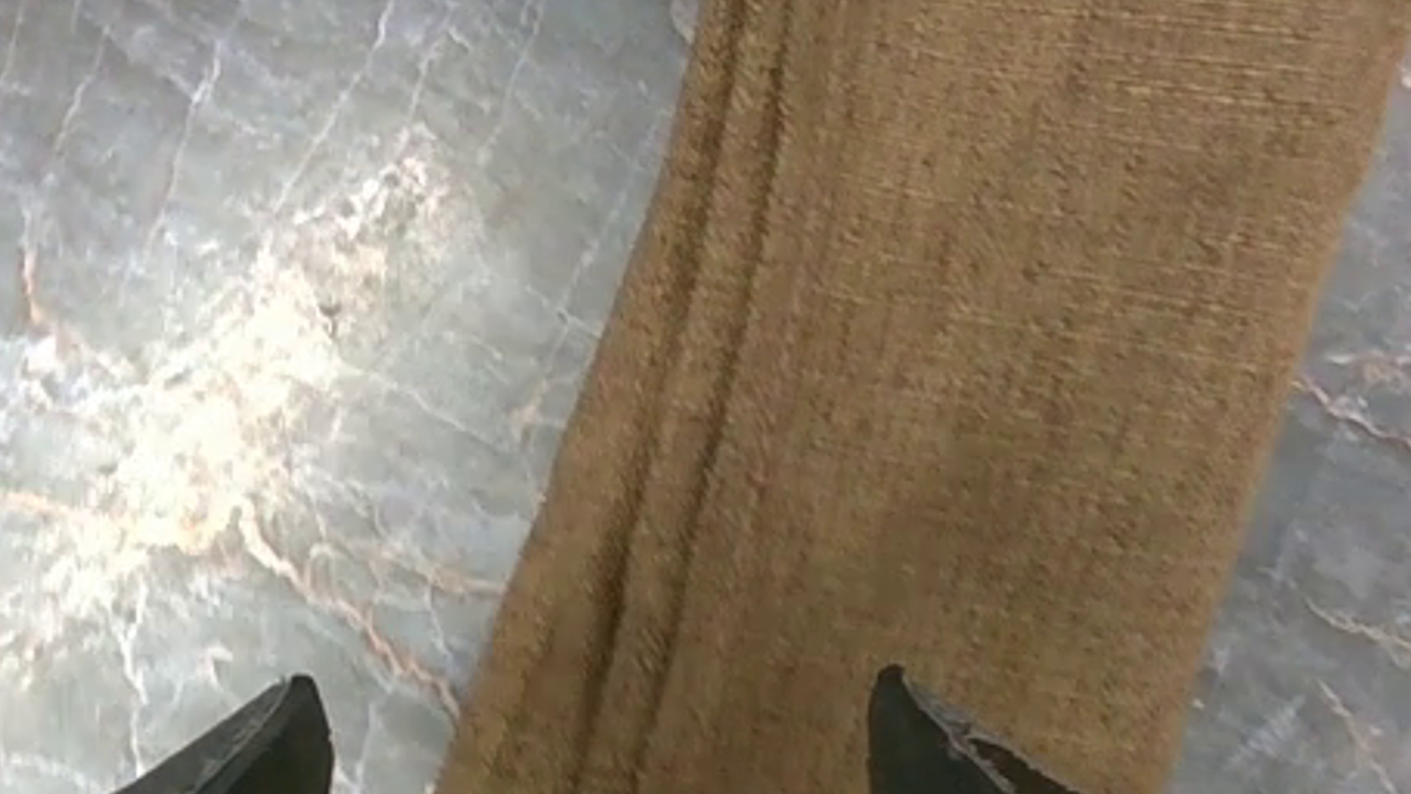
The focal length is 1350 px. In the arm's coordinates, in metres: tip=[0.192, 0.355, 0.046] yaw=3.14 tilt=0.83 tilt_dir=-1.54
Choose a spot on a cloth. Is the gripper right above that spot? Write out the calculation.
Cloth: pixel (1059, 10)
Spot straight below the gripper: (604, 677)
Error right in the picture: about 0.056 m
Error up in the picture: about 0.083 m
Picture right, in the arm's axes = (cos(yaw), sin(yaw)) = (cos(3.14), sin(3.14)) = (-1.000, 0.002)
Picture up, in the arm's axes = (-sin(yaw), cos(yaw)) = (-0.002, -1.000)
Move = error right * picture right + error up * picture up = 0.056 * (-1.000, 0.002) + 0.083 * (-0.002, -1.000) = (-0.056, -0.083) m
New position = tip + move = (0.192, 0.355) + (-0.056, -0.083) = (0.136, 0.272) m
Length of the move = sqrt((-0.056)^2 + (-0.083)^2) = 0.100 m
Lined up (within 0.02 m)? 0.100 >= 0.02, so no
